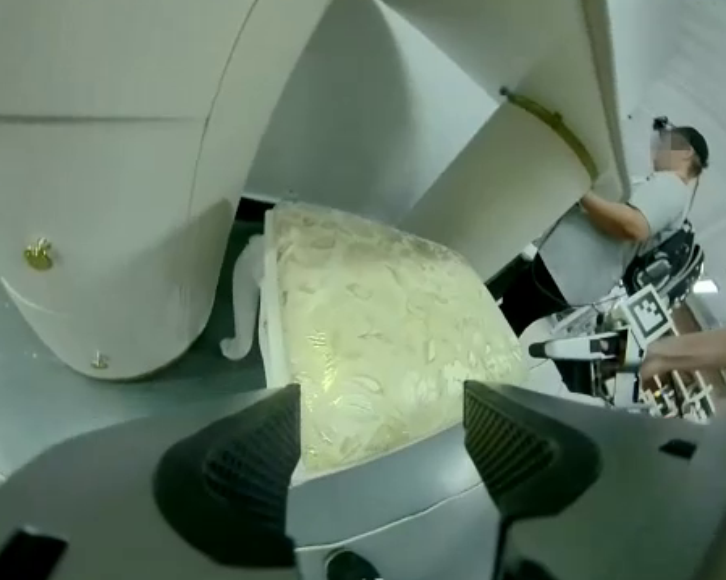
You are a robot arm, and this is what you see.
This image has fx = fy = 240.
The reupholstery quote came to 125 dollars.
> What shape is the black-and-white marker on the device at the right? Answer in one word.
Square
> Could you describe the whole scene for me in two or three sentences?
A gripper with two dark ridged fingers points toward a pale yellow, patterned padded surface with a white edge. Large smooth off-white pieces surround it, some with small gold-coloured fittings. On the right, a person in a light shirt and dark cap stands near a handheld device, and another person's arm reaches in.
> Depth to the spot at [485, 181], please.
About 42.2 centimeters.
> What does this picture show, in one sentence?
It shows a gripper's view of a pale yellow patterned padded surface among large off-white pieces, with a person in a cap off to the right.
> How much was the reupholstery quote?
The quote was 125 dollars.
